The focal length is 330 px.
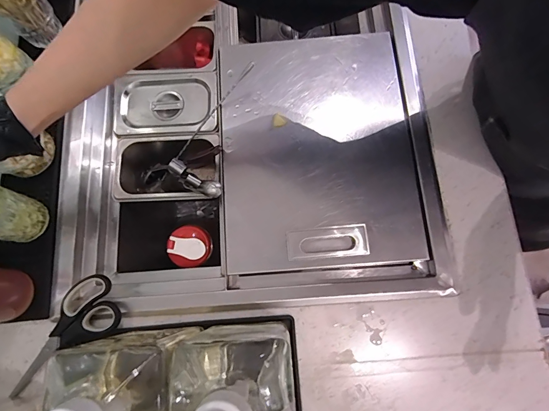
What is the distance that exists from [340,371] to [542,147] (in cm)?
34.1

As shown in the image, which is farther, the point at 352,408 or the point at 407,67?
the point at 407,67

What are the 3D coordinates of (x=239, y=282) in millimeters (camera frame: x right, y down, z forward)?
(-48, 106, 451)

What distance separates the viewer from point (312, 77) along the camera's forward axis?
505mm

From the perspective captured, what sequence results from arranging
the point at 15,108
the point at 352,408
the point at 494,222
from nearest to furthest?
1. the point at 15,108
2. the point at 352,408
3. the point at 494,222

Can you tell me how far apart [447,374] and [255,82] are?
1.533ft

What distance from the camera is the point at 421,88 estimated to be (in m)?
0.49

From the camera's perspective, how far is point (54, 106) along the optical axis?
319 millimetres

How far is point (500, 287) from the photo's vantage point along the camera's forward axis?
0.41m

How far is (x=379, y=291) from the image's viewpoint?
424 millimetres

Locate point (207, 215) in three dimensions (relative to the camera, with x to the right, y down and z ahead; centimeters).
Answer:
(-15.6, 2.5, 77.9)

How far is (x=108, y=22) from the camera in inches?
11.51

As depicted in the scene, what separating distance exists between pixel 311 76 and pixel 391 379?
429 mm

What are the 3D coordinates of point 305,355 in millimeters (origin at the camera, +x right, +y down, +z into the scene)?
(39, 187, 408)

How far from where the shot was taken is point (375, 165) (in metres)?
0.47

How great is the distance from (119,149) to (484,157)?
1.774 ft

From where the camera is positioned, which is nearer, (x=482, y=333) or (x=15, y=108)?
(x=15, y=108)

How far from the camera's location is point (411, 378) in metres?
0.40

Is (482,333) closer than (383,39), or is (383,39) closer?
(482,333)

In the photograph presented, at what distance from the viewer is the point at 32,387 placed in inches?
15.94

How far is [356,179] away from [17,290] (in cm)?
46.5

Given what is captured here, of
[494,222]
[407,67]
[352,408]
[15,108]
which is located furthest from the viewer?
[407,67]

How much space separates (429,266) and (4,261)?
22.09 inches
